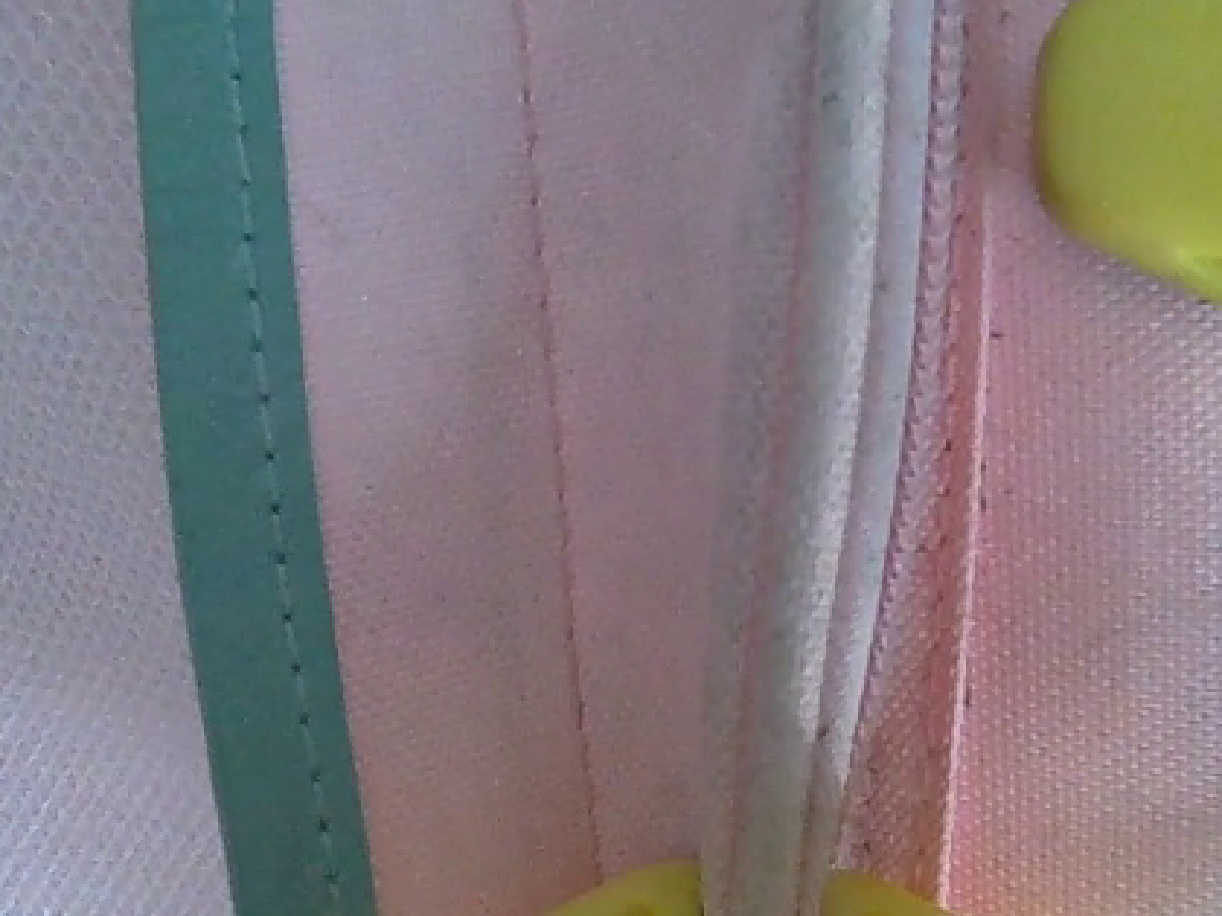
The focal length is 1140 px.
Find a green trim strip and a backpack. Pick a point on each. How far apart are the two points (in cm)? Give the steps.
Green trim strip: pixel (228, 452), depth ≈ 9.5 cm
Backpack: pixel (1115, 626), depth ≈ 9.1 cm
Gap across the image ≈ 7.5 cm
Depth gap = 9.5 − 9.1 = 0.4 cm
Total distance = √(gap across the image² + depth gap²) = √(7.5² + 0.4²) = 7.5 cm
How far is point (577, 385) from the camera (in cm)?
9.3
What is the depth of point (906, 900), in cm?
8.3
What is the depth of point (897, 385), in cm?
8.1
